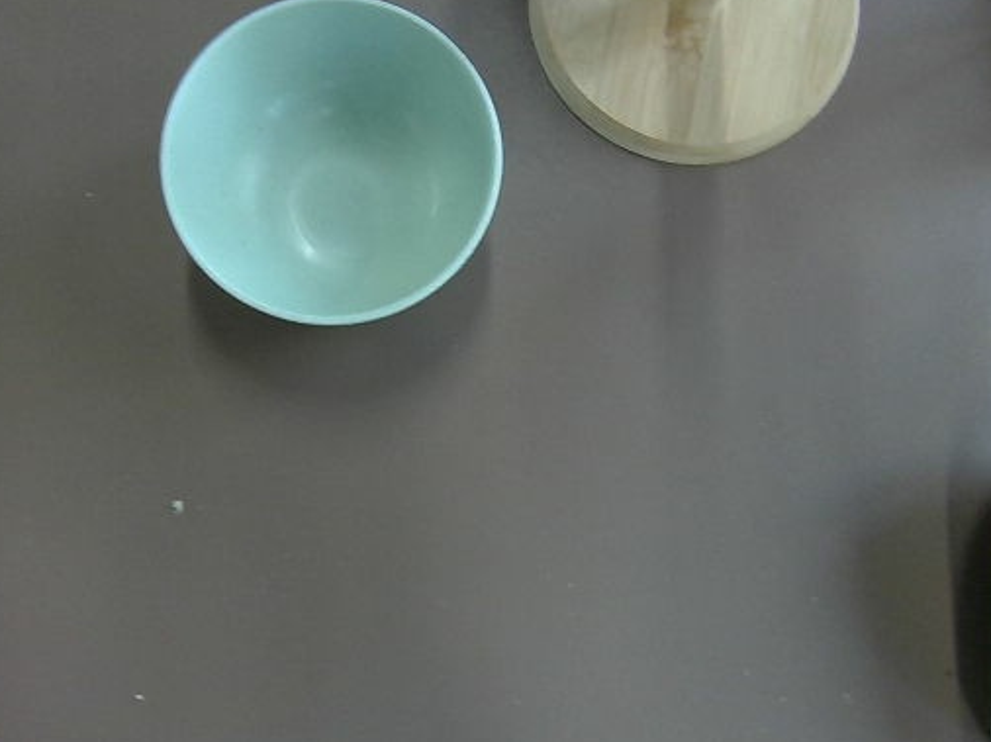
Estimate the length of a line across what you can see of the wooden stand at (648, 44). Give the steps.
Physical size: about 14.4 cm
Opposite edges: (535, 44), (852, 44)
Apparent size = 852 - 535 = 317 px
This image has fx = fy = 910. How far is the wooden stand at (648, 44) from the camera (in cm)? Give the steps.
Distance = focal length * physical size / apparent size = 910 * 14.4 / 317 = 41.3 cm
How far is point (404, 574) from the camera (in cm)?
39.6
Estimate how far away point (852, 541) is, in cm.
39.7
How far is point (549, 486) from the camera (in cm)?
40.0
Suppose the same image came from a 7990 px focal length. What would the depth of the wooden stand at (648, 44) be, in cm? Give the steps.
Distance = focal length * physical size / apparent size = 7990 * 14.4 / 317 = 363.0 cm
